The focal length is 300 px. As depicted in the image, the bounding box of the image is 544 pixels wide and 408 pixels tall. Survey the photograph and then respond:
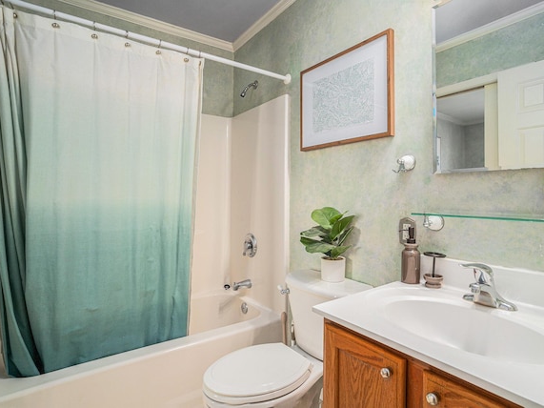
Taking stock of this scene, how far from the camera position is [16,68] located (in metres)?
1.26

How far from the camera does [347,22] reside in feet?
4.94

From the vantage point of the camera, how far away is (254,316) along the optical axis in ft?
6.79

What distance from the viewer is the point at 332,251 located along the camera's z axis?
1.40 meters

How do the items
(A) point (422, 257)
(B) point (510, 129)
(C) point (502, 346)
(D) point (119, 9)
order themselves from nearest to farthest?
(C) point (502, 346) < (B) point (510, 129) < (A) point (422, 257) < (D) point (119, 9)

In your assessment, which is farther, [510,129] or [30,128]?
[30,128]

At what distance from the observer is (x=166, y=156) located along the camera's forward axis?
157cm

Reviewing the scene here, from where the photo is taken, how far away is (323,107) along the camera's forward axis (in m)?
1.62

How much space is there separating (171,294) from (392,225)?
1.17 meters

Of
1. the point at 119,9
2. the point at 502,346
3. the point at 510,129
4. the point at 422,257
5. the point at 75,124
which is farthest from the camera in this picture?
the point at 119,9

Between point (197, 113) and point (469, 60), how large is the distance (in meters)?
1.26

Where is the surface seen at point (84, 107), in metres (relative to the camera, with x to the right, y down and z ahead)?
(-0.86, -0.44, 1.38)

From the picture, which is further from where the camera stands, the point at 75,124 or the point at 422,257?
the point at 75,124

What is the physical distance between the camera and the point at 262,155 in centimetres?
213

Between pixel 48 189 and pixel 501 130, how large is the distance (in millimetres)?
1762

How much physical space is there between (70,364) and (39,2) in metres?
2.10

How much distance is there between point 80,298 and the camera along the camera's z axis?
1.40 m

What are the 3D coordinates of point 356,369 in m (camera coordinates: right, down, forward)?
(0.23, 0.44, 0.79)

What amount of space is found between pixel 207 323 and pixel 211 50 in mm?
2202

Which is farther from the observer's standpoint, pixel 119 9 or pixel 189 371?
pixel 119 9

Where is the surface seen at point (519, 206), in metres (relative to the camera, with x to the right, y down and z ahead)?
(0.77, 0.01, 0.91)

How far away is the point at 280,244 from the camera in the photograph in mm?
1909

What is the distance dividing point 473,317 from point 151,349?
139 cm
